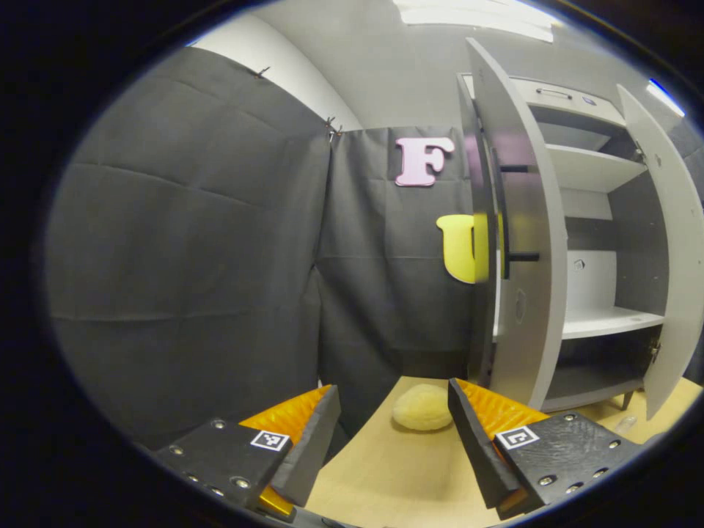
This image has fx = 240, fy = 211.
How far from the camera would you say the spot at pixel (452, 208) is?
Roughly 898 millimeters

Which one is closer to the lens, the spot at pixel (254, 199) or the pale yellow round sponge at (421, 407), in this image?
The pale yellow round sponge at (421, 407)

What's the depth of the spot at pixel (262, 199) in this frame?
Roughly 785 millimeters

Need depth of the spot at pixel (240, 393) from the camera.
Roughly 585 millimeters

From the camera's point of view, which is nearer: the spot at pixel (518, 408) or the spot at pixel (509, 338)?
The spot at pixel (518, 408)

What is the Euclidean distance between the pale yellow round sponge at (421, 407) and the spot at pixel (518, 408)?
Roughly 554 millimeters

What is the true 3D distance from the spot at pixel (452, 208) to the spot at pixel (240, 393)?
Roughly 1127 millimeters

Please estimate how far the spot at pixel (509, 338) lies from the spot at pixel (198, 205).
Roughly 799 millimeters

